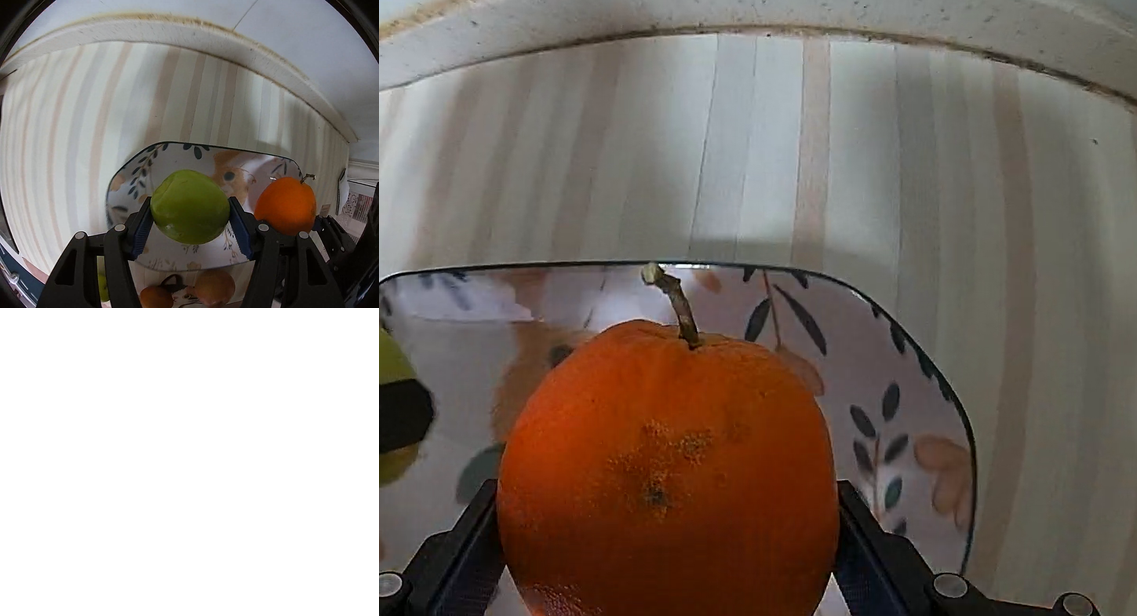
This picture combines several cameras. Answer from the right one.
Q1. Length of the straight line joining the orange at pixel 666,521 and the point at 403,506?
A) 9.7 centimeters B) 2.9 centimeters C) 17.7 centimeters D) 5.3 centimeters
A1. C) 17.7 centimeters

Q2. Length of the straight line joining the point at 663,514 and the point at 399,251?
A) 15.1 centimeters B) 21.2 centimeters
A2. B) 21.2 centimeters

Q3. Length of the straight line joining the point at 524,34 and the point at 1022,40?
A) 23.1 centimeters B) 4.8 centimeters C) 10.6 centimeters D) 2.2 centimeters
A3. A) 23.1 centimeters

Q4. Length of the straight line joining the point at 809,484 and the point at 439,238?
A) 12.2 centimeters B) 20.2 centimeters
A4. B) 20.2 centimeters

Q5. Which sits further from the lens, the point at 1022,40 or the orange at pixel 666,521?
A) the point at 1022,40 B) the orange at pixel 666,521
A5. A) the point at 1022,40

